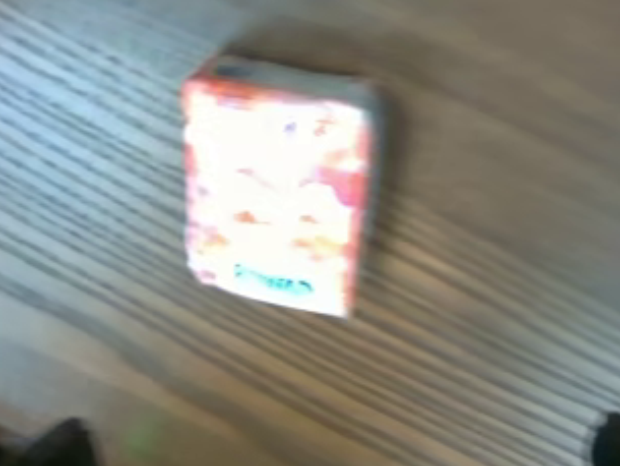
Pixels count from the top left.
<question>Is the point at 562,302 nearer to the camera than the point at 505,55, or the other way round?</question>
<answer>the point at 505,55</answer>
<question>Which is the closer of the two, the point at 338,287 or the point at 249,381?</question>
<answer>the point at 338,287</answer>
<question>Camera-to-point at 291,74 range?</question>
<answer>0.200 m</answer>
